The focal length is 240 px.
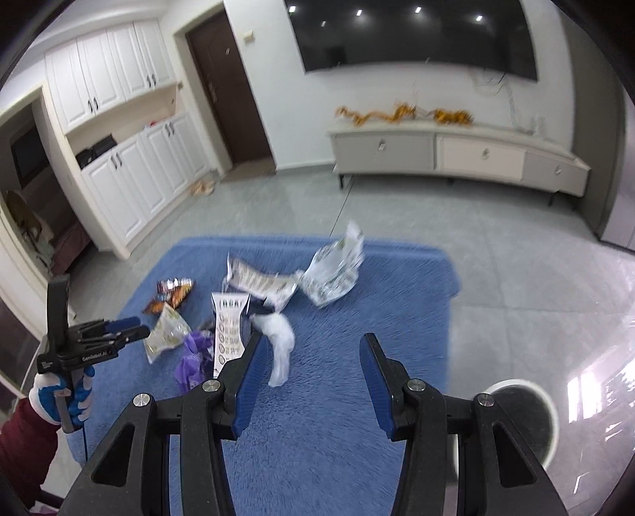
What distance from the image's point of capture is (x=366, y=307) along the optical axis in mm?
303

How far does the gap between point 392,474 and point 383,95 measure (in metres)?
1.74

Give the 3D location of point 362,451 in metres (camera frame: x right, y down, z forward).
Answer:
(0.046, 0.166, 0.184)

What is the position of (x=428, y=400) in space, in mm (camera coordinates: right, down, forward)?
(39, 43, 70)

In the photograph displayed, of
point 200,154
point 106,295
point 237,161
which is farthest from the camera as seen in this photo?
point 237,161

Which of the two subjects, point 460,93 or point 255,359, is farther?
point 460,93

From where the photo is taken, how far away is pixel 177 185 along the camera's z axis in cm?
212.3

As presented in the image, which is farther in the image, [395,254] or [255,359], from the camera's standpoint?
[395,254]

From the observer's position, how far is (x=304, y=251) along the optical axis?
40.7 cm

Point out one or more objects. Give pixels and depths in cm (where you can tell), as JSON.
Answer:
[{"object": "round white bin", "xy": [520, 416]}, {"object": "white plastic scrap", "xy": [279, 341], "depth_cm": 26.6}]

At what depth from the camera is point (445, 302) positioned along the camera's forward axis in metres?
0.28

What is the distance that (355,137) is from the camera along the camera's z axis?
124.7 centimetres

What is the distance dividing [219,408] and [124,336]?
0.859 feet

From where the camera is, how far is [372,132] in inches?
46.84

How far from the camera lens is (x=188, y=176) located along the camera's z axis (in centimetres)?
222.7

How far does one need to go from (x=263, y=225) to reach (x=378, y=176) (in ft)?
2.87

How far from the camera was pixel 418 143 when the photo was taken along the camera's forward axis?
3.778 ft

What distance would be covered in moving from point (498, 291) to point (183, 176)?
2779 mm
